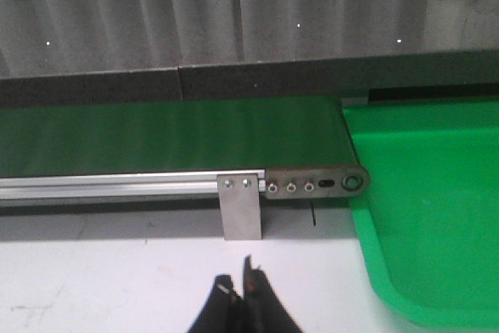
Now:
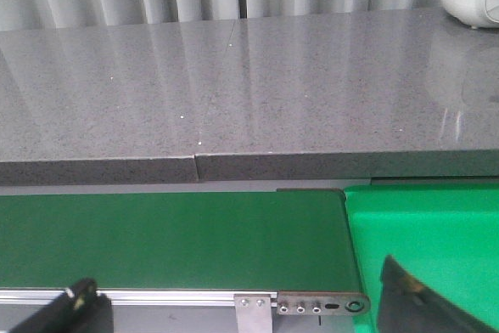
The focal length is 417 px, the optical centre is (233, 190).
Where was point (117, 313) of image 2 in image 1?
[89, 221]
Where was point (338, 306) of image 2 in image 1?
[333, 183]
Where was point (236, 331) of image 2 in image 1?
[221, 232]
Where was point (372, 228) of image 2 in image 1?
[371, 144]
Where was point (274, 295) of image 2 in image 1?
[262, 174]
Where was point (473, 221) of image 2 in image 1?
[480, 135]
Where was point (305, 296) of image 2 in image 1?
[296, 171]
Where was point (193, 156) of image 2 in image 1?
[177, 68]
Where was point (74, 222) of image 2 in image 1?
[43, 127]
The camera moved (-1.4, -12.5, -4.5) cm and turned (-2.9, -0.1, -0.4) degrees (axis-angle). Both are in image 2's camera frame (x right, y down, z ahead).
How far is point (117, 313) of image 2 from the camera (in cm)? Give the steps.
Same point in image 1: (89, 221)
Lens distortion: small
With the camera's turn undone = (89, 221) rotated by (2.9, 0.1, 0.4) degrees = (90, 199)
Shift in y = 199 - 313 = -114 px
Pixels from centre = 199 - 190 = 9 px
Depth = (focal length * move down - pixels from centre * move ahead) / shift = (417 * (-12.5) - 9 * (-4.5)) / (-114) = (-5212.5 - (-40.5)) / (-114) = -5172 / (-114) = 45.4 cm
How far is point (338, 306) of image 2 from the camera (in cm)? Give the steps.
Same point in image 1: (333, 183)
Lens distortion: small
With the camera's turn undone = (333, 183) rotated by (2.9, 0.1, 0.4) degrees = (334, 163)
Shift in y = 163 - 306 = -143 px
Pixels from centre = 163 - 190 = -27 px
Depth = (focal length * move down - pixels from centre * move ahead) / shift = (417 * (-12.5) - (-27) * (-4.5)) / (-143) = (-5212.5 - 121.5) / (-143) = -5334 / (-143) = 37.3 cm
